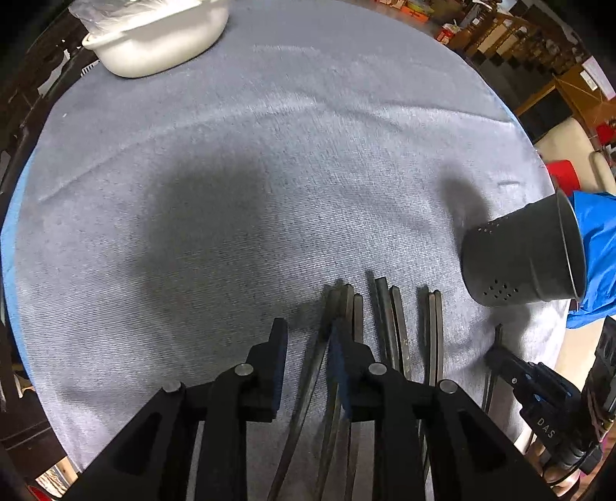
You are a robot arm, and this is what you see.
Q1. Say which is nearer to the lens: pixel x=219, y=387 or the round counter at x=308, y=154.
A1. Of pixel x=219, y=387 and the round counter at x=308, y=154, the camera is closer to pixel x=219, y=387.

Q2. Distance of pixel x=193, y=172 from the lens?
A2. The camera is separated from pixel x=193, y=172 by 12.2 centimetres.

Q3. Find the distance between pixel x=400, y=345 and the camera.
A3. From where the picture was taken, pixel x=400, y=345 is about 12.3 centimetres away.

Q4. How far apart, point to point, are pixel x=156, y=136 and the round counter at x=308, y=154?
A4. The Euclidean distance from pixel x=156, y=136 to the round counter at x=308, y=154 measures 10.8 centimetres.

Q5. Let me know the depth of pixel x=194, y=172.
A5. From the lens, pixel x=194, y=172 is about 12.2 centimetres away.

